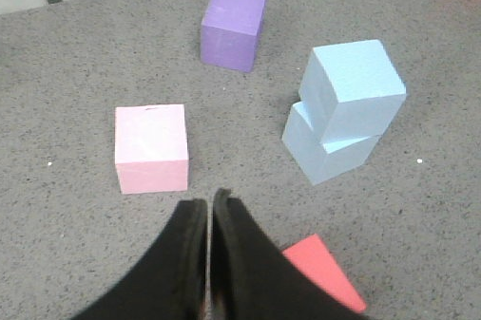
### If I put my fingers on the right side of the big purple cube seen at 232,19, from the camera's view, are they between the big purple cube seen at 232,19 and the pink cube seen at 152,156? Return JSON.
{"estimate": "no"}

### Should I tell a person facing the camera to turn to their right from the big purple cube seen at 232,19 to find the pink cube seen at 152,156? Return JSON.
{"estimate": "yes"}

